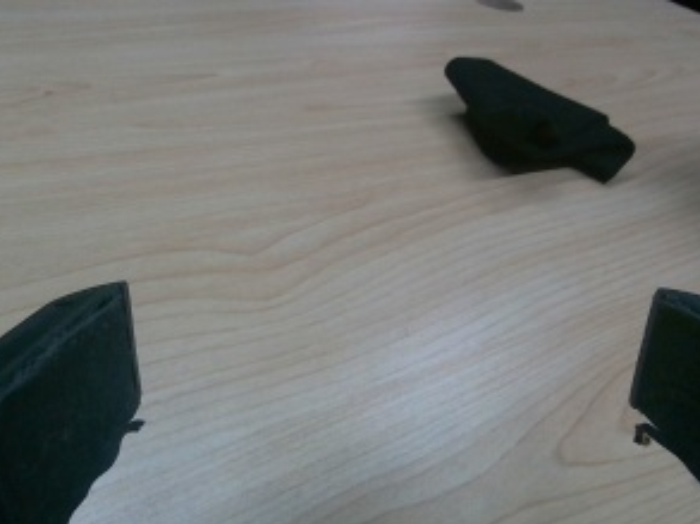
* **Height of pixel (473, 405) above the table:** 0.0 cm
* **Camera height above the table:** 13.5 cm
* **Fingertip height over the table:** 5.4 cm
